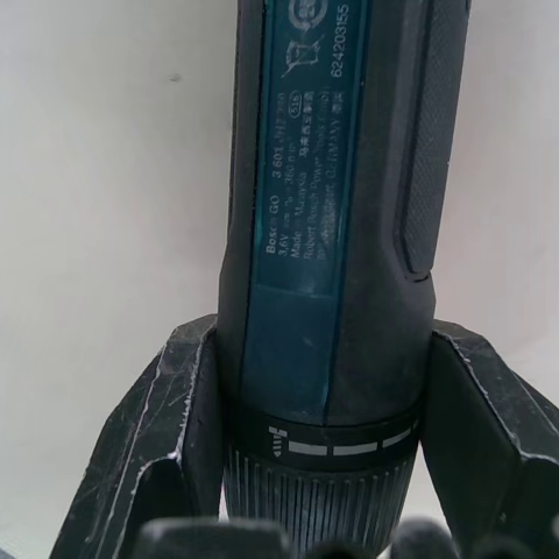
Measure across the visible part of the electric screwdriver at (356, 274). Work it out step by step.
Physical size ≈ 3.3 cm
Endpoints: (222, 266), (431, 279)
Size in pixels = √((431 − 222)² + (279 − 266)²) = 209 px
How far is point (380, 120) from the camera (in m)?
0.061
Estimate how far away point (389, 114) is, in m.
0.061
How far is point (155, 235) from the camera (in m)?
0.092
